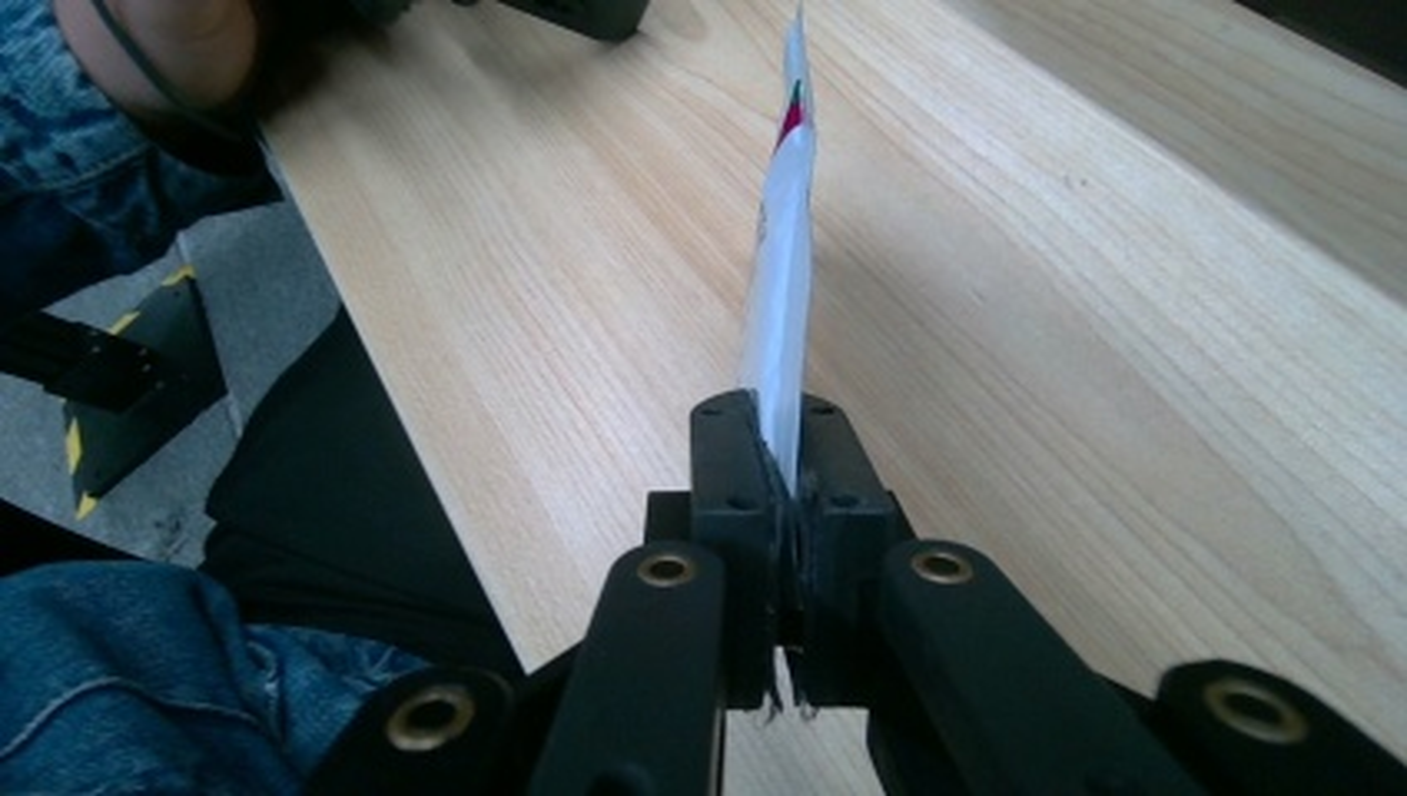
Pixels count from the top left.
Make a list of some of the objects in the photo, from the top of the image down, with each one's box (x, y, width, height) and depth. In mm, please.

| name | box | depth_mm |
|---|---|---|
| black device | [0, 269, 226, 242] | 1209 |
| black device | [309, 391, 1098, 405] | 68 |

